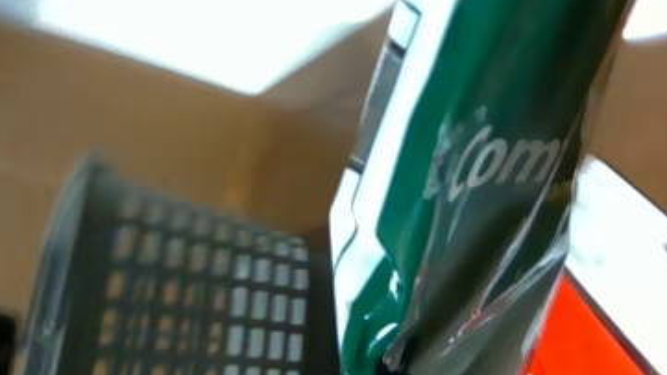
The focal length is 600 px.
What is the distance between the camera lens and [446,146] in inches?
3.21

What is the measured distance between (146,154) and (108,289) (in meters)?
0.504

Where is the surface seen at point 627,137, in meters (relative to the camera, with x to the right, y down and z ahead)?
(0.191, -0.032, 0.381)

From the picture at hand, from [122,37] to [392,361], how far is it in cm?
99.5

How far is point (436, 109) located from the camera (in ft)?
0.263

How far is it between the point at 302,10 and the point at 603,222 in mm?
559

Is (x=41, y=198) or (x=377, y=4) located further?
(x=41, y=198)

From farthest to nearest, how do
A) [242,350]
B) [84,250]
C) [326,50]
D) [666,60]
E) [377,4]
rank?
[326,50], [377,4], [242,350], [84,250], [666,60]

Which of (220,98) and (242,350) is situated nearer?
(242,350)

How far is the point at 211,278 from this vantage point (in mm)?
577

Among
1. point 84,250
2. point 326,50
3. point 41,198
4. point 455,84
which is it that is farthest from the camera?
point 41,198

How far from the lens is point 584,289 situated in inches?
14.50

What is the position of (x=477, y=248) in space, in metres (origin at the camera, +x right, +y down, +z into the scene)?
(0.023, 0.010, 0.094)

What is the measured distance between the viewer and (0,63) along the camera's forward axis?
92.9 centimetres

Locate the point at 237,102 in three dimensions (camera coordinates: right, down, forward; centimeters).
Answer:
(-16.9, -15.0, 108.1)

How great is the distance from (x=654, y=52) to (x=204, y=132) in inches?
31.37

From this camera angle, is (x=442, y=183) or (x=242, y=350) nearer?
(x=442, y=183)

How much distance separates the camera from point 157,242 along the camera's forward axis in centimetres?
56.3

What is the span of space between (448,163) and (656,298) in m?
0.306

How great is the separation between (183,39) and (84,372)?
59.9 cm

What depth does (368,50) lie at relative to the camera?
0.730 m

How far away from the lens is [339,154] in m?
0.737

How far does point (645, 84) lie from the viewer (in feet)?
1.245
